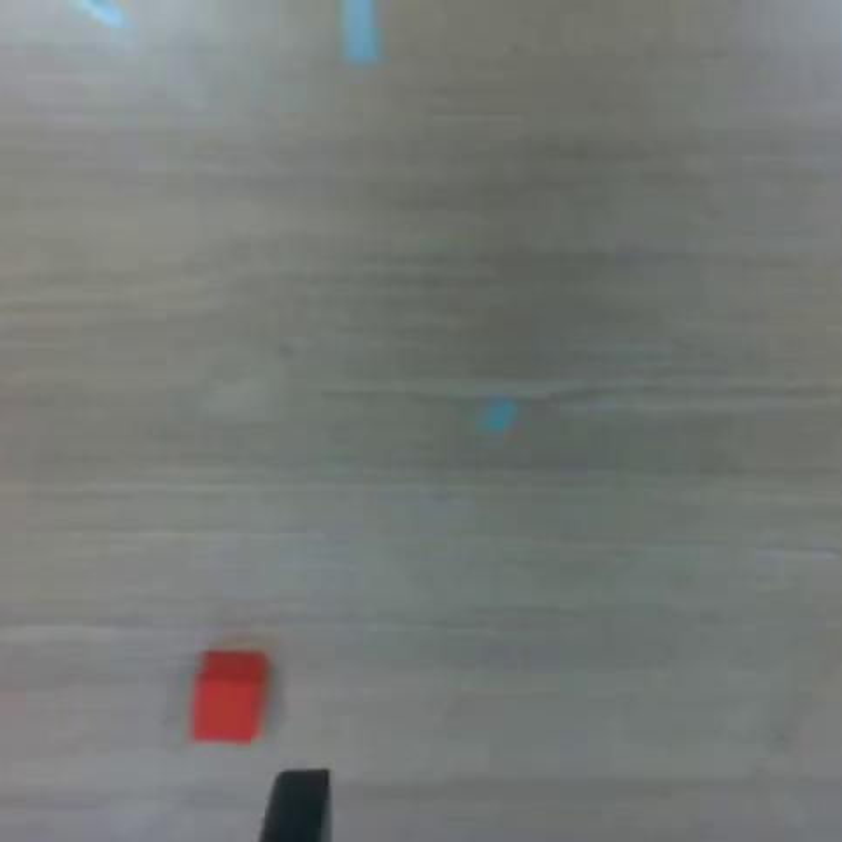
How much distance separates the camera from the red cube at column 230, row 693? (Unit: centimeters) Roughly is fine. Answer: Its depth is about 40 centimeters.
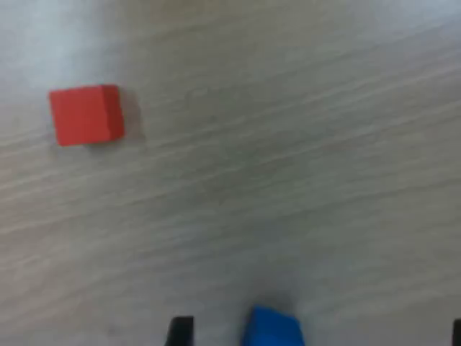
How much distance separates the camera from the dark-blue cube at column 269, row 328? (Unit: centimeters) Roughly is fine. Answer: Its depth is about 22 centimeters.
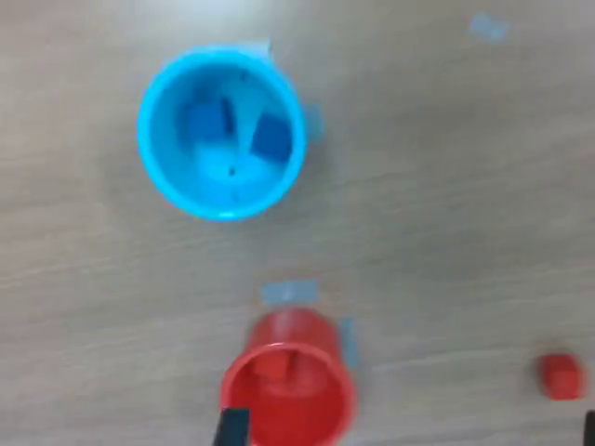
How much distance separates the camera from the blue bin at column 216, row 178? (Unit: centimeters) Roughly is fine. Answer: Its depth is about 41 centimeters.
